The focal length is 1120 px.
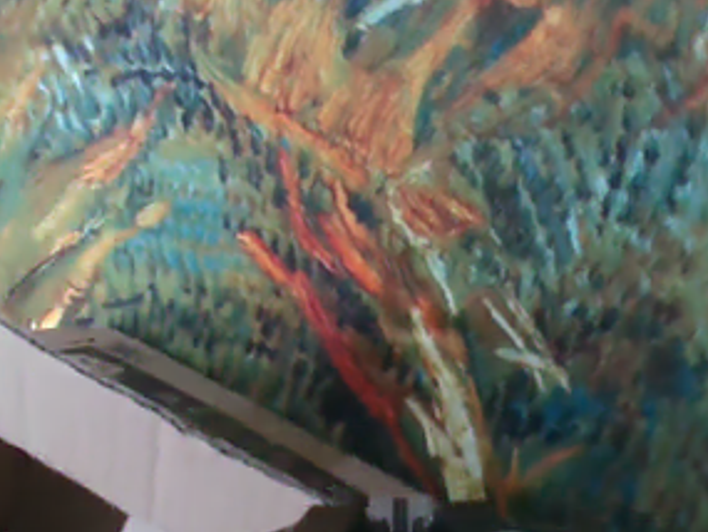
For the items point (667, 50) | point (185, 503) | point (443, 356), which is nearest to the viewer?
point (185, 503)

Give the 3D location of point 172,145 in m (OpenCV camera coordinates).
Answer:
(-0.078, -0.052, 0.485)

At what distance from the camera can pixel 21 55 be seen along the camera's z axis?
505mm

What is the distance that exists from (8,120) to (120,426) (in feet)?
0.816

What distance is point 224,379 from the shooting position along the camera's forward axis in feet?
1.572

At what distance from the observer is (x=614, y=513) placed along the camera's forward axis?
42.9cm

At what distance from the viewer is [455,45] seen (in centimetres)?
44.6

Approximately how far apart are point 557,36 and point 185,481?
23.2 cm

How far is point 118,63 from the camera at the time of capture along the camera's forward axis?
0.493 m

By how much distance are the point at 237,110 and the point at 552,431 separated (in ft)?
0.609

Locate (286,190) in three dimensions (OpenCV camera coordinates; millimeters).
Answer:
(-28, -32, 469)

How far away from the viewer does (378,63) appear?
456 millimetres

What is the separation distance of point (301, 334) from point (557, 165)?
0.415ft

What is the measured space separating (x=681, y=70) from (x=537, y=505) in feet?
0.580

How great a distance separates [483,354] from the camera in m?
0.445

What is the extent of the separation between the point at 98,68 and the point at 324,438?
18.9 cm

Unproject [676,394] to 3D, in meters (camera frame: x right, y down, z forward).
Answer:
(0.122, 0.048, 0.422)

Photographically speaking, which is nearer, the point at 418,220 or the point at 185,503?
the point at 185,503

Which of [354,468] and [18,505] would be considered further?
[18,505]

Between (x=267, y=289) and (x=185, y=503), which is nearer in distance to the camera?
(x=185, y=503)

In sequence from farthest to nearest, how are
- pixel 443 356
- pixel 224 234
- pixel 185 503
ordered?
pixel 224 234
pixel 443 356
pixel 185 503

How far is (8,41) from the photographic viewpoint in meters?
0.506

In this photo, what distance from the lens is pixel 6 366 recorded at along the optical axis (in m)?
0.317
